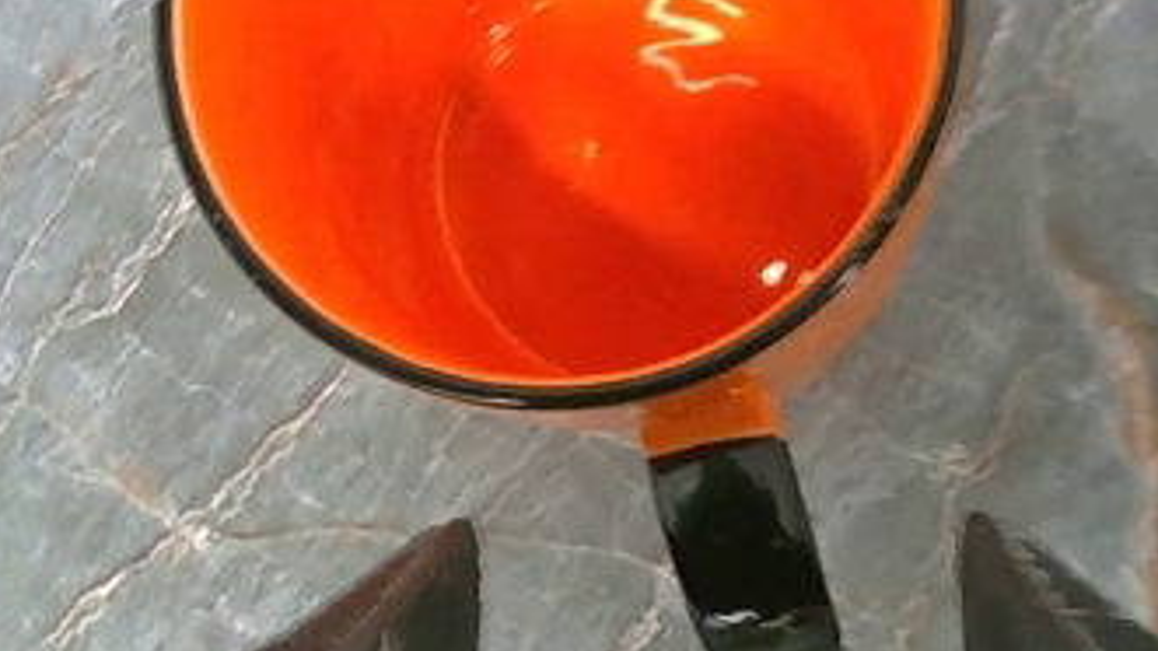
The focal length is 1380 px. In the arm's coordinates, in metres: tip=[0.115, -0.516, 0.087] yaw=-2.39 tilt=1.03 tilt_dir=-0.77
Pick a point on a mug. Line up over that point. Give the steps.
Mug: at (561, 5)
Going straight down, the gripper lands at: (718, 557)
Error right in the image ≈ -0.029 m
Error up in the image ≈ 0.089 m
Image right, in the arm's axes = (cos(yaw), sin(yaw)) = (cos(-2.39), sin(-2.39)) = (-0.731, -0.683)
Image up, in the arm's axes = (-sin(yaw), cos(yaw)) = (0.683, -0.731)
Move = error right × image right + error up × image up = -0.029 × (-0.731, -0.683) + 0.089 × (0.683, -0.731) = (0.082, -0.045) m
Target = tip + move = (0.115, -0.516) + (0.082, -0.045) = (0.197, -0.561) m
Length of the move = √(0.082² + (-0.045)²) = 0.094 m
Lined up already (within 0.02 m)? 0.094 ≥ 0.02, so no
